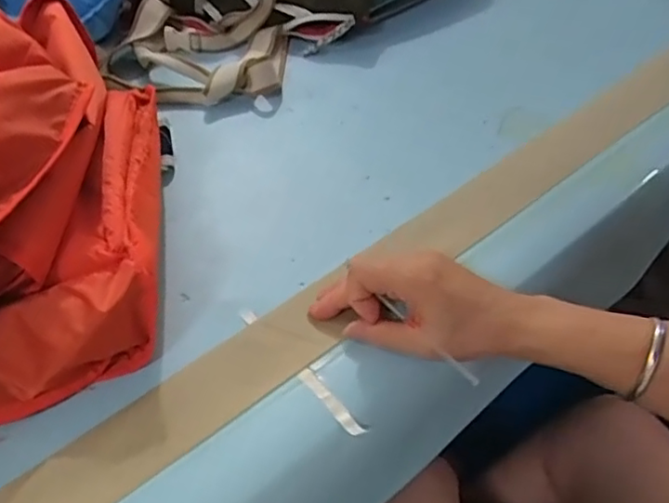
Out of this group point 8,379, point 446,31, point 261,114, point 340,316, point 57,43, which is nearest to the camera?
point 8,379

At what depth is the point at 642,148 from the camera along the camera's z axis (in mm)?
601

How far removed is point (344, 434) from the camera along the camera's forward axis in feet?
1.306

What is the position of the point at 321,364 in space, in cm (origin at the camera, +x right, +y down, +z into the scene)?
(-1.0, 8.2, 43.1)

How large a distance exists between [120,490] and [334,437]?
0.469 feet

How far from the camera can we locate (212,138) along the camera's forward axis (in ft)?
1.996

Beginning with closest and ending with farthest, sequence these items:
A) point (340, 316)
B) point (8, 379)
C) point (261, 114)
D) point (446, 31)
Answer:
1. point (8, 379)
2. point (340, 316)
3. point (261, 114)
4. point (446, 31)

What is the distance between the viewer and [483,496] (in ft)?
2.484

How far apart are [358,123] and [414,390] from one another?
0.317 metres

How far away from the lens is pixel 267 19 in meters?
0.716

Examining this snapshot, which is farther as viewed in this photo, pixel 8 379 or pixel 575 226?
pixel 575 226

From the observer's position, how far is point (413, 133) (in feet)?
2.020

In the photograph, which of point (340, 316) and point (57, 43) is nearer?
point (340, 316)

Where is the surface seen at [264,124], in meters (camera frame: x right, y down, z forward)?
(-0.077, -0.136, 0.632)

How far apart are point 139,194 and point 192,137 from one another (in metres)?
0.175

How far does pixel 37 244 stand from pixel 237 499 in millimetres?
222

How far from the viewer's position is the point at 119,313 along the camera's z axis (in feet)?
1.255

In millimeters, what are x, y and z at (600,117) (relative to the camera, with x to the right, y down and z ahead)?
(269, -137, 652)

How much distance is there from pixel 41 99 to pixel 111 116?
121 mm

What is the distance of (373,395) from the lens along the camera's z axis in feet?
1.374

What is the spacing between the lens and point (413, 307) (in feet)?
1.345

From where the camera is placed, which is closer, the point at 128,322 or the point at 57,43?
the point at 128,322

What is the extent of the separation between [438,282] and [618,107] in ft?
1.353
